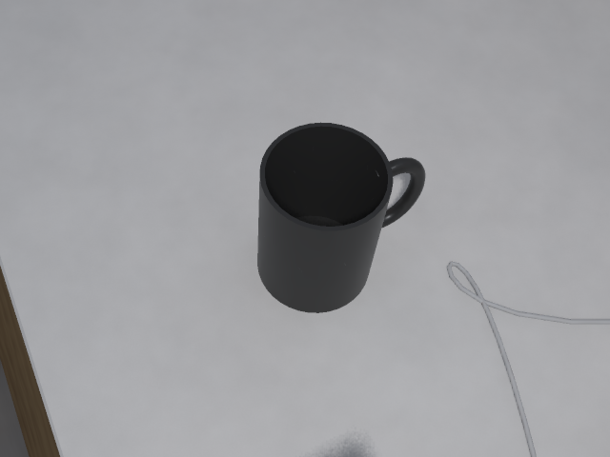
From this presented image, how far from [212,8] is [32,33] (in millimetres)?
151

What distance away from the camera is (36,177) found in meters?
0.573

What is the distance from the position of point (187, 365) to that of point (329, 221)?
0.145 meters

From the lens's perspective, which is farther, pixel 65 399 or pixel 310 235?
pixel 65 399

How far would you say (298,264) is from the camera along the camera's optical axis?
47.7cm

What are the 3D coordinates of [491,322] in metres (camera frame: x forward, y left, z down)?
(0.530, -0.126, 0.064)

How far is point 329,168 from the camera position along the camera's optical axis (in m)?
0.517

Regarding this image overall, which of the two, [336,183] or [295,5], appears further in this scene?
[295,5]

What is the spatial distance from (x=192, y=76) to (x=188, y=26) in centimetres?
5.8

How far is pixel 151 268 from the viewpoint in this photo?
53.9 cm

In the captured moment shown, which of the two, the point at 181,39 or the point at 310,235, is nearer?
the point at 310,235

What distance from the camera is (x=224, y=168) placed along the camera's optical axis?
588 millimetres

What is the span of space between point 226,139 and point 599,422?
0.331 meters

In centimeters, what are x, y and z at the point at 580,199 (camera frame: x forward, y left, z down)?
(59.4, -20.9, -2.2)

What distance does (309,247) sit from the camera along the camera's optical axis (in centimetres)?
45.7

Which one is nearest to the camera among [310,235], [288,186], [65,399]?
[310,235]

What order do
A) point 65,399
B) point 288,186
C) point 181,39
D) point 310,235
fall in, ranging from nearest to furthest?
point 310,235, point 65,399, point 288,186, point 181,39

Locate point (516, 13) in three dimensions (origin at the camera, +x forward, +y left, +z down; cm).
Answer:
(70.0, -18.9, -19.2)

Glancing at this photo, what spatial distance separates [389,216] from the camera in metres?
0.538

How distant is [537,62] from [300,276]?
1.050 ft

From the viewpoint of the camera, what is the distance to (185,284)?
53.4 centimetres

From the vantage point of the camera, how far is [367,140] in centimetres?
47.7

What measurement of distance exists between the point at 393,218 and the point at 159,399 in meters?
0.196
